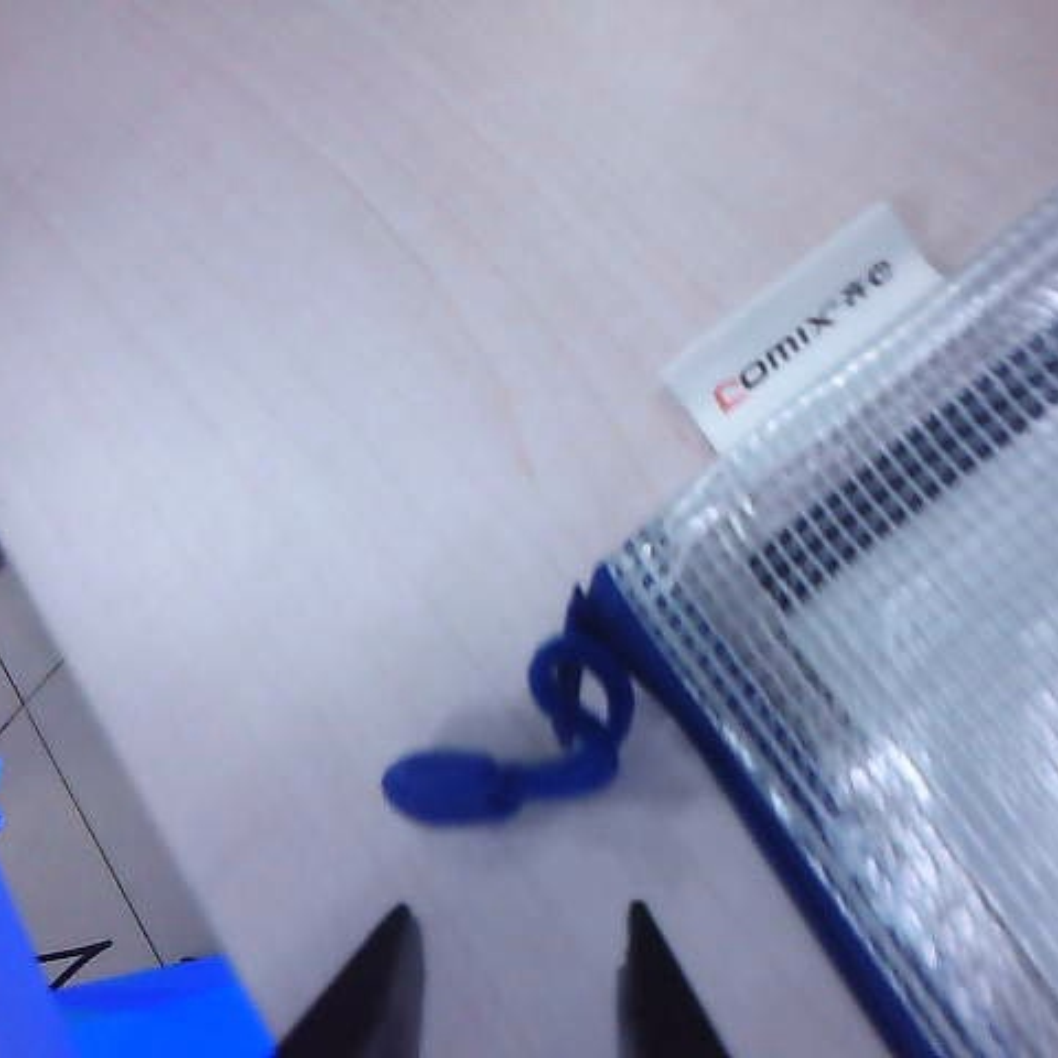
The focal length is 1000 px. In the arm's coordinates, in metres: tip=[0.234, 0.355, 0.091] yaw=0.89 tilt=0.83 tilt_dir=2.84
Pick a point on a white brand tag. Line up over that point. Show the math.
White brand tag: at (801, 331)
Going straight down, the gripper lands at: (713, 853)
Error right in the image ≈ 0.015 m
Error up in the image ≈ 0.080 m
Image right, in the arm's axes = (cos(yaw), sin(yaw)) = (cos(0.89), sin(0.89)) = (0.629, 0.777)
Image up, in the arm's axes = (-sin(yaw), cos(yaw)) = (-0.777, 0.629)
Move = error right · image right + error up · image up = 0.015 · (0.629, 0.777) + 0.080 · (-0.777, 0.629) = (-0.053, 0.062) m
New position = tip + move = (0.234, 0.355) + (-0.053, 0.062) = (0.181, 0.417) m
Length of the move = √((-0.053)² + 0.062²) = 0.082 m
Lined up before the move (within 0.02 m)? 0.082 ≥ 0.02, so no
